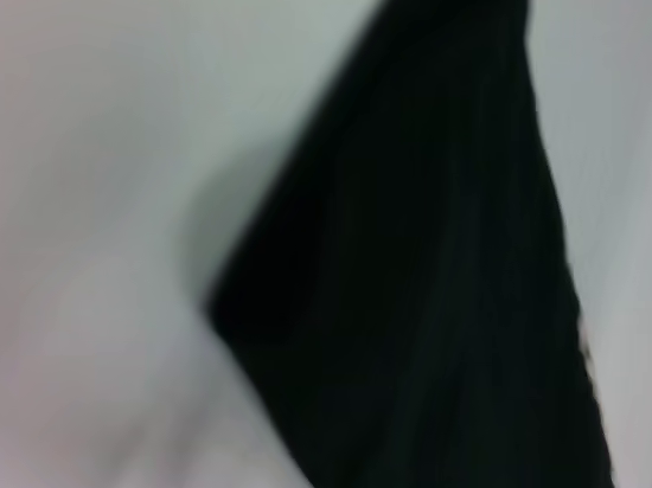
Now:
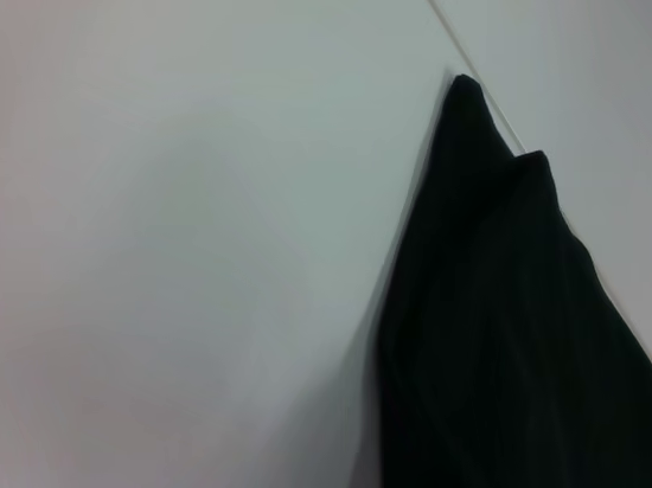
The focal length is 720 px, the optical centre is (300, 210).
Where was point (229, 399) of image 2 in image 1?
[203, 106]
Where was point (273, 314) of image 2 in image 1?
[258, 45]
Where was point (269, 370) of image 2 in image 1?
[244, 95]
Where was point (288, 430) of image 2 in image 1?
[249, 156]
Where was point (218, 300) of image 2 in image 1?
[212, 8]
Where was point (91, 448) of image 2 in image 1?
[74, 93]
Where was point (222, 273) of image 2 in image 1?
out of view
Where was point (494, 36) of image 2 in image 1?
out of view
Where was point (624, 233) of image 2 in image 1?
[572, 111]
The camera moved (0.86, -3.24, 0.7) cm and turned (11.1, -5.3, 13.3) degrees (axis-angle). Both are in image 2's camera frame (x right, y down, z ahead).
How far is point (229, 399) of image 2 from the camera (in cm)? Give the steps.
Match in image 1: (203, 106)
Lens distortion: small
With the camera's turn undone = (203, 106) rotated by (-11.1, 5.3, -13.3) degrees = (265, 262)
Disparity in y = 262 - 399 = -137 px
Pixels from centre = 262 - 210 = 52 px
Depth = (focal length * move down - pixels from centre * move ahead) / disparity = (720 * (-3.24) - 52 * 0.7) / (-137) = (-2332.8 - 36.4) / (-137) = -2369.2 / (-137) = 17.3 cm
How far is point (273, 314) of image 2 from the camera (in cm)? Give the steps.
Match in image 1: (258, 45)
Lens distortion: small
With the camera's turn undone = (258, 45) rotated by (-11.1, 5.3, -13.3) degrees = (305, 192)
Disparity in y = 192 - 314 = -122 px
Pixels from centre = 192 - 210 = -18 px
Depth = (focal length * move down - pixels from centre * move ahead) / disparity = (720 * (-3.24) - (-18) * 0.7) / (-122) = (-2332.8 - (-12.6)) / (-122) = -2320.2 / (-122) = 19.0 cm
